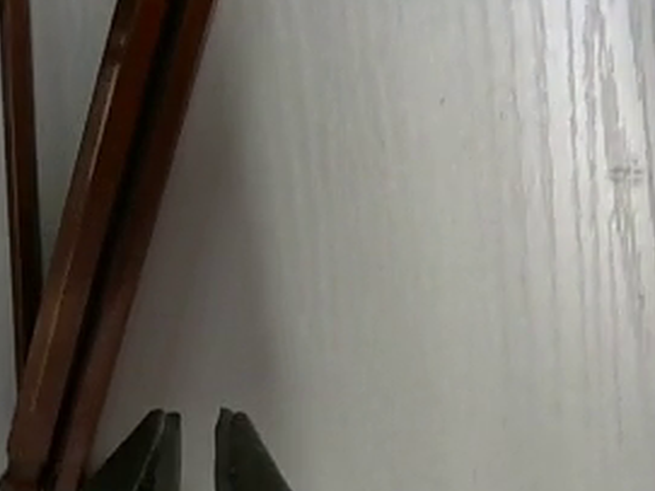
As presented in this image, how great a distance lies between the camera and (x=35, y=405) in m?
0.206

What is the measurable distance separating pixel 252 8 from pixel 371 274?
0.060m

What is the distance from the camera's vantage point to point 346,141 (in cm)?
20.0

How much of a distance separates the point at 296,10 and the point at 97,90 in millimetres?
43

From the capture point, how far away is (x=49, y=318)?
0.661ft

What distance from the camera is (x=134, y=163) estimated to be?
0.197 metres

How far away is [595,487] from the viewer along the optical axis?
21.3cm

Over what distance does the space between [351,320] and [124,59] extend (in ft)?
0.239

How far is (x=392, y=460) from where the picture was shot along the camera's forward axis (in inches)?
8.48

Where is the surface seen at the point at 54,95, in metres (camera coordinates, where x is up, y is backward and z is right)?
(0.032, -0.202, -0.059)

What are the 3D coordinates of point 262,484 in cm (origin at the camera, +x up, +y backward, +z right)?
(-2.8, -10.9, -0.8)

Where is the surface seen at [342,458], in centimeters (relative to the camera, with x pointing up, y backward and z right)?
(-4.9, -21.6, 0.3)

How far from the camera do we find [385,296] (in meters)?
0.207

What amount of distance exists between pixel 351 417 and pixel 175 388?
0.041 meters

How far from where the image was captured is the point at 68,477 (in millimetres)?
214

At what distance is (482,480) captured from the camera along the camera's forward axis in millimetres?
215

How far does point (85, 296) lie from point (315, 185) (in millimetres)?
55

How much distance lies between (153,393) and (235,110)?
0.222ft
